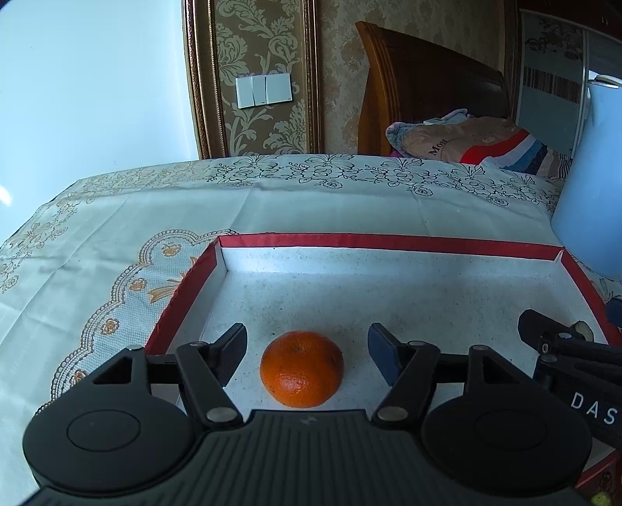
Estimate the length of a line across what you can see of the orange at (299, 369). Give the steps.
Real size ≈ 4.4 cm
Edge pixels: (259, 369), (344, 369)
Size in pixels = 344 - 259 = 85 px
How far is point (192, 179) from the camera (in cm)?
42.1
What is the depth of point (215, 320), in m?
0.198
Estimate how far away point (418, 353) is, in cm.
8.8
